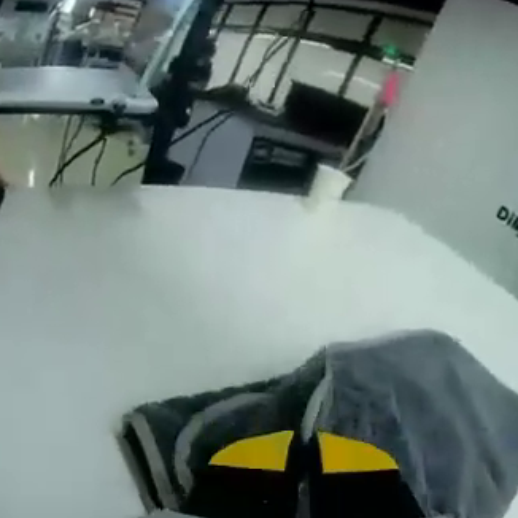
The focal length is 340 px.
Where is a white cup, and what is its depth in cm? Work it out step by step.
Pixel: (329, 185)
Opposite edges: (321, 208), (336, 169)
Size in the image = √((336 - 321)² + (208 - 169)²) = 42 px
Actual size ≈ 8.1 cm
Distance from the camera = focal length · actual size / size in the image = 340 · 8.1 / 42 = 65.6 cm
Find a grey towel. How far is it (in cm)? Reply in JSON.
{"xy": [410, 393], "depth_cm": 24.4}
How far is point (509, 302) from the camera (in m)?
0.739
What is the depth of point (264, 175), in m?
2.195
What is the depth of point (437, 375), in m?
0.277
